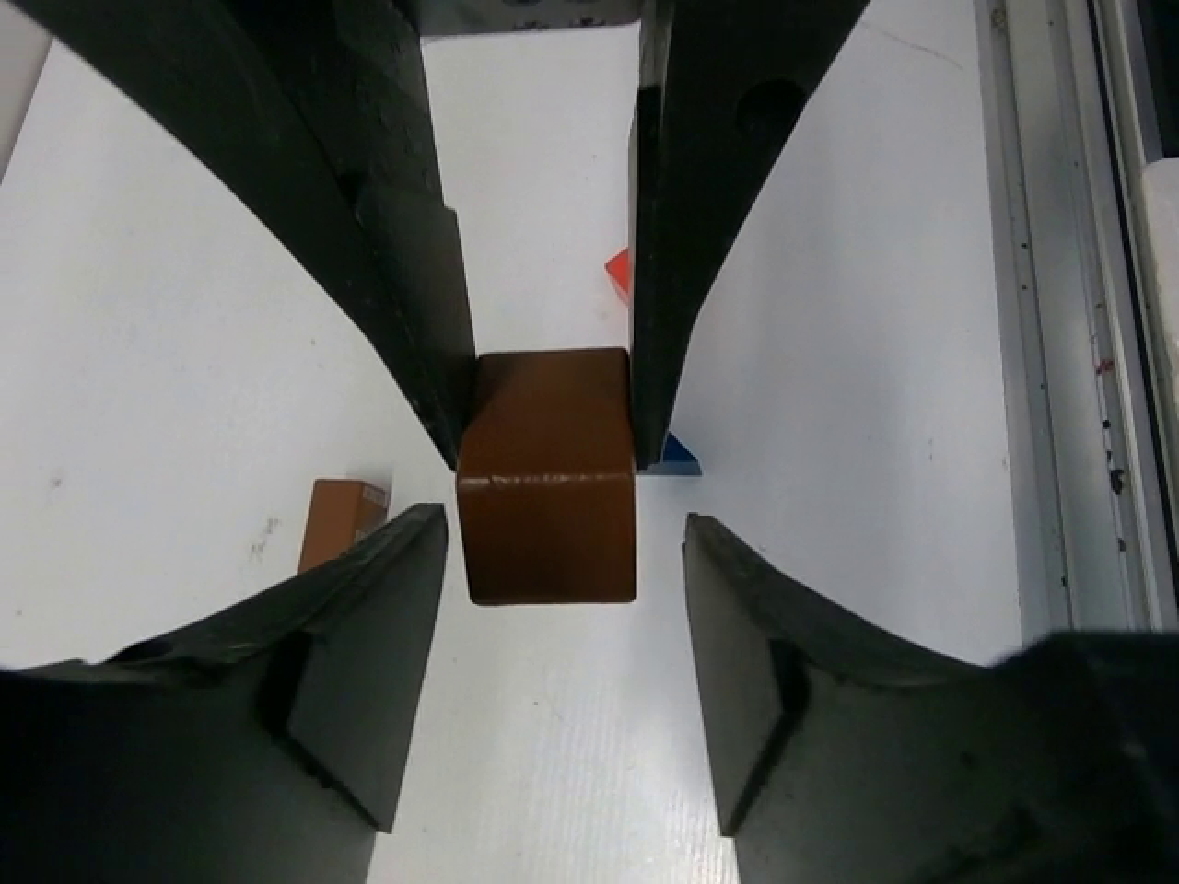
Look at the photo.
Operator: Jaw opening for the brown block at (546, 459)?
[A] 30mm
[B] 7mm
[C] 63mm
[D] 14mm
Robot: A
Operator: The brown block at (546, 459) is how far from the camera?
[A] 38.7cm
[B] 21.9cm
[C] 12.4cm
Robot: C
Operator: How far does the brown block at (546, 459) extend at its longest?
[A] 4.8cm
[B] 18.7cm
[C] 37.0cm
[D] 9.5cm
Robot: A
